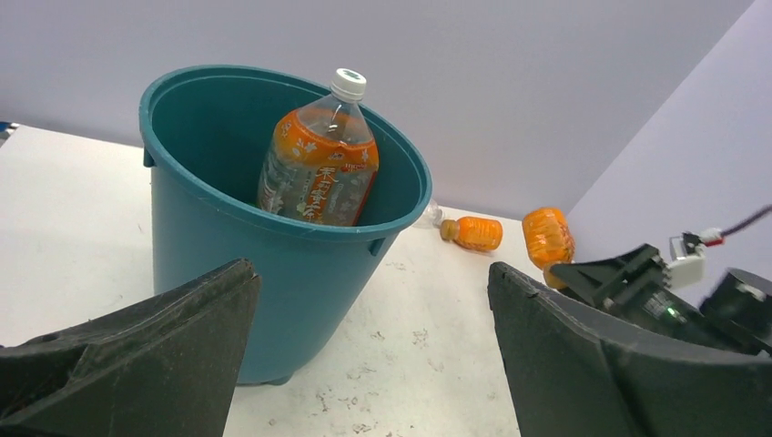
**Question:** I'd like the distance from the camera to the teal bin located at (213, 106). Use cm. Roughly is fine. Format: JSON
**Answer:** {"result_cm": 39}

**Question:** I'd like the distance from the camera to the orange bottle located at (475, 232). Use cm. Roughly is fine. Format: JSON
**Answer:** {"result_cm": 78}

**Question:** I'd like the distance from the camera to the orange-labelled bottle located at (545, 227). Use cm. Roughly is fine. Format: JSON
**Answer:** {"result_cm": 58}

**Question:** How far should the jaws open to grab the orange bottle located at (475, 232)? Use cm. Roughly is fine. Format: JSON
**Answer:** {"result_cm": 6}

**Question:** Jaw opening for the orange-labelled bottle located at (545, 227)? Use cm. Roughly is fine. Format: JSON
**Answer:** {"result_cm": 6}

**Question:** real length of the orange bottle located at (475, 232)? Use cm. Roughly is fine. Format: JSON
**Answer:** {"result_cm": 12}

